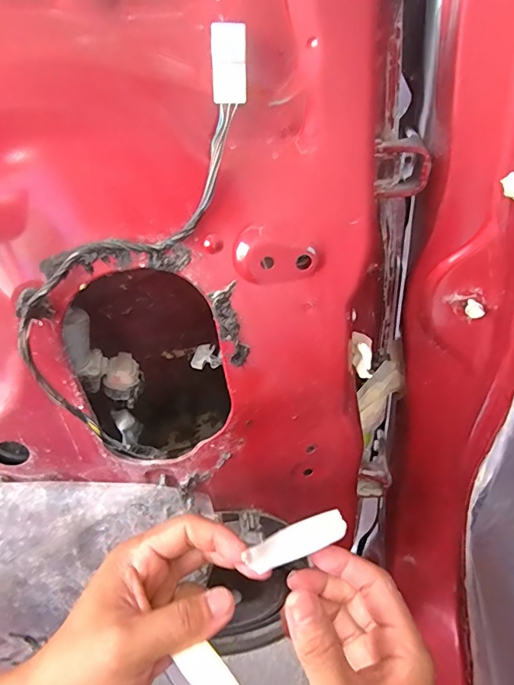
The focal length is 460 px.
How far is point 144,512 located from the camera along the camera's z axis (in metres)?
0.36

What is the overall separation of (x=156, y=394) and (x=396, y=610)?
0.30 m

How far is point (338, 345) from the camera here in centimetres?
31.1

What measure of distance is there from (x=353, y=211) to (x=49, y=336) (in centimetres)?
20.3

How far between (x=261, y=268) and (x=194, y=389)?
0.24m

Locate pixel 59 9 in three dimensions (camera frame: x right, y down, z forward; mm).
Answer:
(-96, -162, 221)

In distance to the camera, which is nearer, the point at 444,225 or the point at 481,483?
the point at 444,225

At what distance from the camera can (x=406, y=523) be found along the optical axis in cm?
53.2

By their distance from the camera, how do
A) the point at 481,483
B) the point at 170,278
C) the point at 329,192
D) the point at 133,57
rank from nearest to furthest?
the point at 133,57 → the point at 329,192 → the point at 170,278 → the point at 481,483

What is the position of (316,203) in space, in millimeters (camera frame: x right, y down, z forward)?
(36, -83, 272)

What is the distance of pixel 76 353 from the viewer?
311 millimetres

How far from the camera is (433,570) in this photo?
507 mm

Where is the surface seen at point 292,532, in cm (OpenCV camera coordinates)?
(2.2, 11.9, 28.5)

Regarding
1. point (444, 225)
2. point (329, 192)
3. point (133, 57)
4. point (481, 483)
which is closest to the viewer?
point (133, 57)

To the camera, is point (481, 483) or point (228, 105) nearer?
point (228, 105)

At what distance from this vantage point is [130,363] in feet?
1.11

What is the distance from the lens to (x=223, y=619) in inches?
10.26

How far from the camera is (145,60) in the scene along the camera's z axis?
0.23 m

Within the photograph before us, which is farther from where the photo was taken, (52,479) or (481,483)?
(481,483)

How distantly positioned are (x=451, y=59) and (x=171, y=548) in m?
0.37

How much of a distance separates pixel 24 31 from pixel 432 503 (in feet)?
1.75

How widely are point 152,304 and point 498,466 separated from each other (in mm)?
334

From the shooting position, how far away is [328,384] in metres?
0.32
